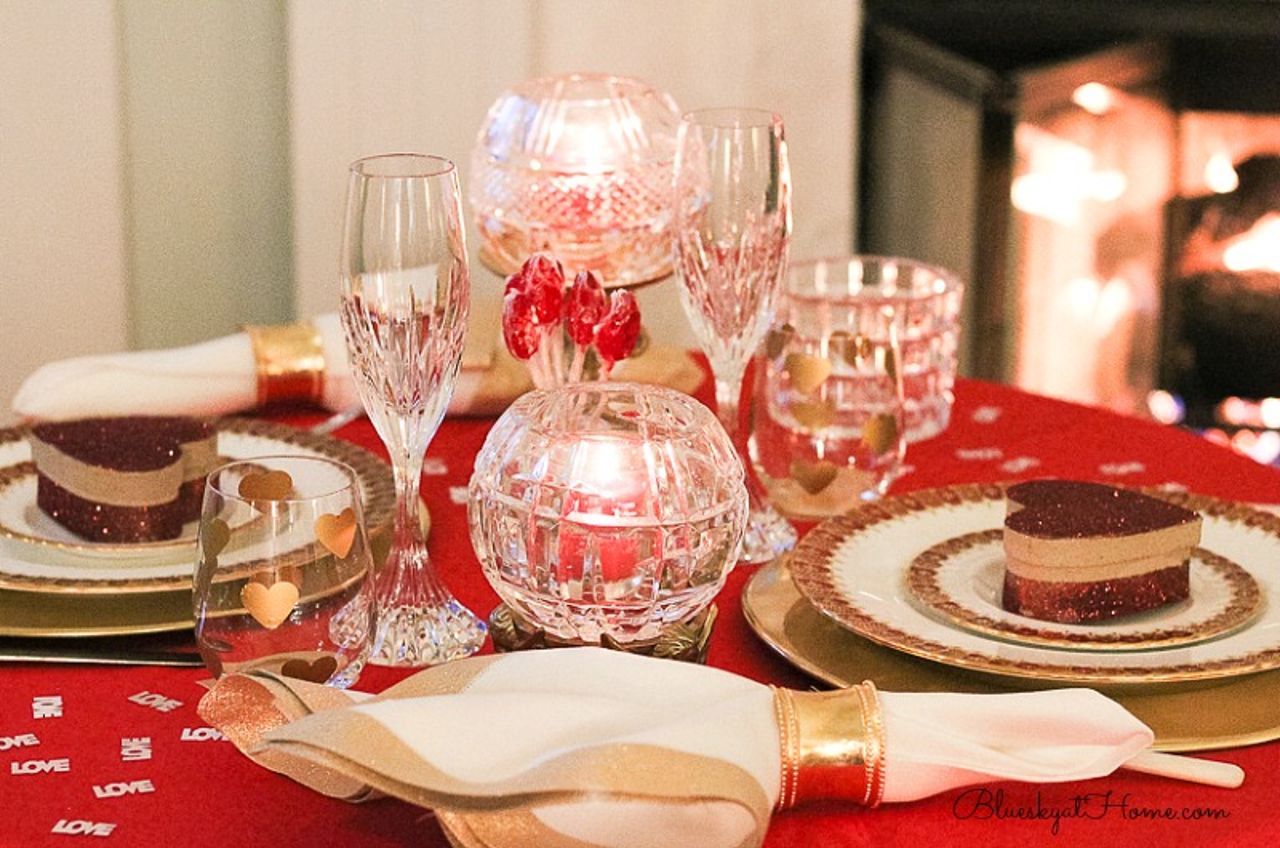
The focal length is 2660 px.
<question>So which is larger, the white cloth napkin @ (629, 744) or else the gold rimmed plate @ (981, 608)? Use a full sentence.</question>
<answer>Setting the white cloth napkin @ (629, 744) against the gold rimmed plate @ (981, 608), the bigger one is the white cloth napkin.</answer>
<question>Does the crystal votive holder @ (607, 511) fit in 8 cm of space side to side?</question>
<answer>no</answer>
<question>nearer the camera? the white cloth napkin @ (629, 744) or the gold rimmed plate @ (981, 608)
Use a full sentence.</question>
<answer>Between the white cloth napkin @ (629, 744) and the gold rimmed plate @ (981, 608), the one that comes first in depth is the white cloth napkin.</answer>
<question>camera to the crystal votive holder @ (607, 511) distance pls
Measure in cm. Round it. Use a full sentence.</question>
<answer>The z-distance from the camera to the crystal votive holder @ (607, 511) is 113 cm.</answer>
